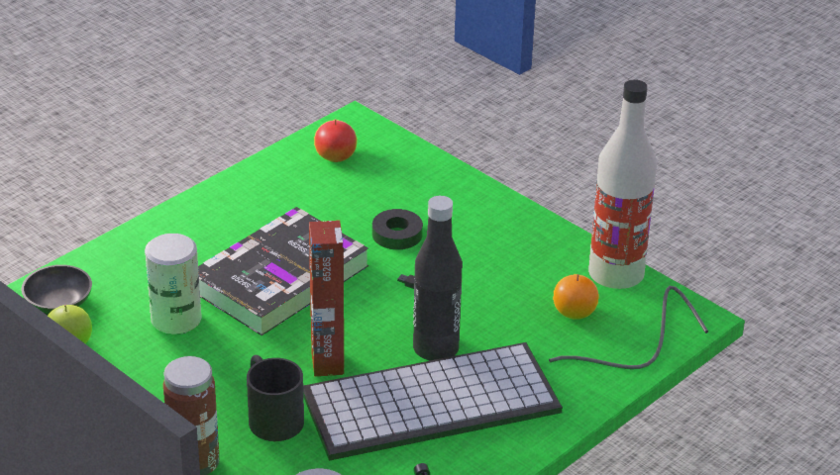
[request] In this photo, does the bowl at (x=56, y=287) lie less than 140 cm from the point the shot was taken from?
[reply] no
[request] Tell me if the box at (x=327, y=297) is beyond 340 cm from the camera.
[reply] no
[request] What's the camera depth reading for the mug at (x=274, y=398)?
[reply] 229 cm
